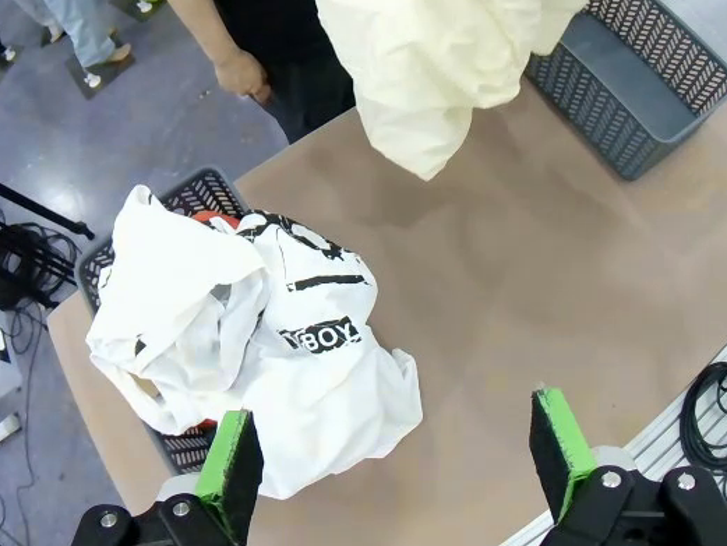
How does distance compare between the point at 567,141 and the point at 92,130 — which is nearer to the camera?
the point at 567,141

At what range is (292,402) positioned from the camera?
1.461ft

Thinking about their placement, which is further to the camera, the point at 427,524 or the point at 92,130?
the point at 92,130

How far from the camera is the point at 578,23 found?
2.377ft

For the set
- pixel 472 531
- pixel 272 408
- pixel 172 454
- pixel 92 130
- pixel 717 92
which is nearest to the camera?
pixel 272 408

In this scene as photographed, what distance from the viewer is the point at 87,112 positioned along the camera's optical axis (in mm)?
1897

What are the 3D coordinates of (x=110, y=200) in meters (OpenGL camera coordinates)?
(-0.959, 0.269, -1.739)

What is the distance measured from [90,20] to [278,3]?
1476 millimetres

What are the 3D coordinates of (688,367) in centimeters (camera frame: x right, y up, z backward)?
(42.6, -12.8, -55.9)

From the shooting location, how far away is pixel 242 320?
1.484 feet

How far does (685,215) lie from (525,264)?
0.264 metres

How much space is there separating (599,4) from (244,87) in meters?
0.637

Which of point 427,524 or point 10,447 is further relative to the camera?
point 10,447

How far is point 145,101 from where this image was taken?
186.6 cm

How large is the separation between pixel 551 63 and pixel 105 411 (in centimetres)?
78.0

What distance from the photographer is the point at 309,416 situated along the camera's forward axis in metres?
0.447

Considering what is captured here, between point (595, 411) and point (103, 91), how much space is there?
219.7 cm

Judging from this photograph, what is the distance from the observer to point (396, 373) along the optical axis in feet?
1.796

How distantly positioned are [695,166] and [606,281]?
0.256 metres

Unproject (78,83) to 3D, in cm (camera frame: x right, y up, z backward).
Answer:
(-132.3, 86.7, -196.4)

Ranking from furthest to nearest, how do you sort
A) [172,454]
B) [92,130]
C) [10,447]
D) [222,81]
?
1. [92,130]
2. [10,447]
3. [222,81]
4. [172,454]

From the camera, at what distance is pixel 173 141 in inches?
70.29

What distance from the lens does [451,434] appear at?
22.47 inches
